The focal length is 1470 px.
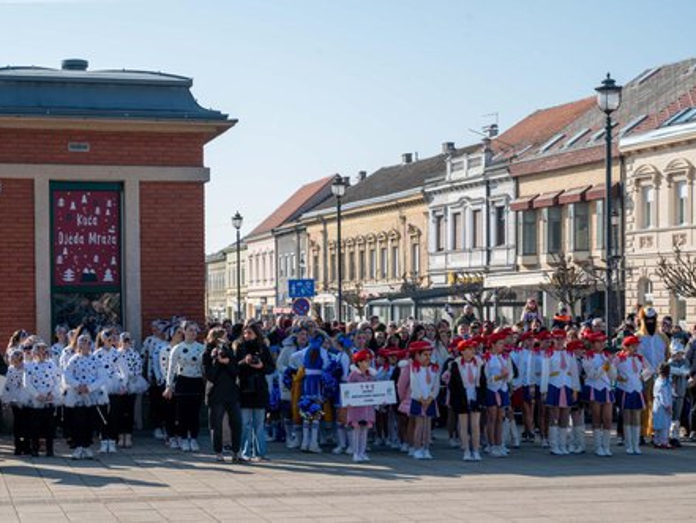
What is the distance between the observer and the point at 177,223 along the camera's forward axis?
23.8 m

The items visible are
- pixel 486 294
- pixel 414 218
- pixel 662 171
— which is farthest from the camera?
pixel 414 218

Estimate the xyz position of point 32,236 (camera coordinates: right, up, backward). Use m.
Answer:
(-4.96, 0.40, -23.01)

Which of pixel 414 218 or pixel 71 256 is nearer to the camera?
pixel 71 256

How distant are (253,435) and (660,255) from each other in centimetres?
3060

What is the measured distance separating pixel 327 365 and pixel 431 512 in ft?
20.8

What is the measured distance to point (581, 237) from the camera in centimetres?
5225

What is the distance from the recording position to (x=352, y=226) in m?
78.5

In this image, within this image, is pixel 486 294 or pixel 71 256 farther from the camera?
pixel 486 294

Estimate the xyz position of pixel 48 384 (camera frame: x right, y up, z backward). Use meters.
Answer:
(-3.98, -1.63, -19.46)

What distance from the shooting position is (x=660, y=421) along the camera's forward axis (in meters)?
21.1

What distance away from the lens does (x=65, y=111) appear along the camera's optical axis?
2299 centimetres

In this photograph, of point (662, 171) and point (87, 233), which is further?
point (662, 171)

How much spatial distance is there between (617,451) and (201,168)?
8.07m

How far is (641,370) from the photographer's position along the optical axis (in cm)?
2057

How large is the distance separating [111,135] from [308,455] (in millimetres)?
6517

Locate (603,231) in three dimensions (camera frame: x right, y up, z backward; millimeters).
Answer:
(8760, 1028, -50695)

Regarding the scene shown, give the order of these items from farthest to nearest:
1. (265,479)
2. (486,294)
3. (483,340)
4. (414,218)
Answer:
(414,218) > (486,294) > (483,340) > (265,479)

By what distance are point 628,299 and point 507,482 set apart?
3352 centimetres

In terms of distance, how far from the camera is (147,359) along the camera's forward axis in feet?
72.3

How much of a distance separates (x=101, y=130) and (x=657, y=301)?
2823cm

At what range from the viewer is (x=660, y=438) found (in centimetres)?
2105

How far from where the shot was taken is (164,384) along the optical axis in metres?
21.6
